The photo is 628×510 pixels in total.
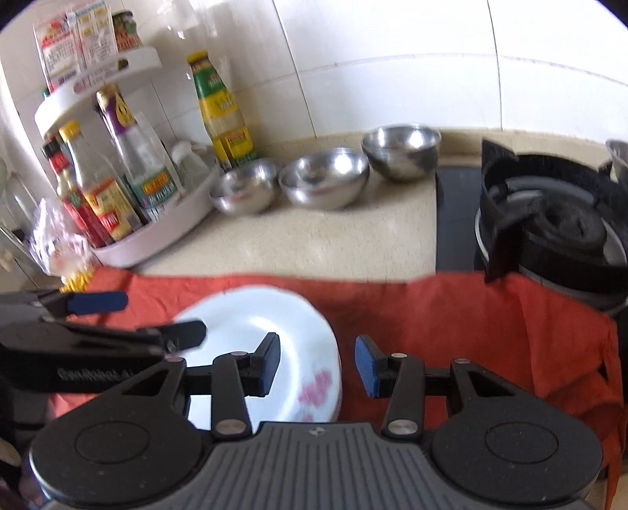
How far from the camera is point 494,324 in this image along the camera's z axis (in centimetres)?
17.8

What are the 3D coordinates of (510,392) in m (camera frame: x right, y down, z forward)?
(0.054, 0.034, 0.063)

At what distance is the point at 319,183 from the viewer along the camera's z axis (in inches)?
14.77

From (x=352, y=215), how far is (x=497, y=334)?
0.22 meters

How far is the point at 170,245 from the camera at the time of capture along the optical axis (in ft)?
1.38

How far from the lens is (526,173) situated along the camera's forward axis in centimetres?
25.5

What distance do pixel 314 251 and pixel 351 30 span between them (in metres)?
0.35

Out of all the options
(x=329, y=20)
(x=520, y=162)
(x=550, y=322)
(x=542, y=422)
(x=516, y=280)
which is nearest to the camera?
(x=542, y=422)

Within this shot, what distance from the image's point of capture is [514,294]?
0.612 ft

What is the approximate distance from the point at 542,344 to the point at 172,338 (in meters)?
0.22

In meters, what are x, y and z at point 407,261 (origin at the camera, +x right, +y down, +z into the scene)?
(0.086, -0.010, 0.267)

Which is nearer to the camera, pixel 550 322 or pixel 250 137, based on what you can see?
pixel 550 322

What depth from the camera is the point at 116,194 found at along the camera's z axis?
34.3 cm

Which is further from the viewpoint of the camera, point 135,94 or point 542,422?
point 135,94

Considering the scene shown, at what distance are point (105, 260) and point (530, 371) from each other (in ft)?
1.81

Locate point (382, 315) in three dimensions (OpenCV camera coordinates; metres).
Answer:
(0.053, 0.034, 0.225)

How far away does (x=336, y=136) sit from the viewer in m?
0.47

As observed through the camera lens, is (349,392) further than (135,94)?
No

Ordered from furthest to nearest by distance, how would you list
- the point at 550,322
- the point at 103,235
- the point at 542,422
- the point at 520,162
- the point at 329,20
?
the point at 103,235
the point at 329,20
the point at 520,162
the point at 550,322
the point at 542,422

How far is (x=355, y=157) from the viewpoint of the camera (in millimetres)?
348

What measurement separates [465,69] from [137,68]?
18.97 inches

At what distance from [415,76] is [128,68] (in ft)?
1.39

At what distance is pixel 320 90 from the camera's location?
0.42 meters
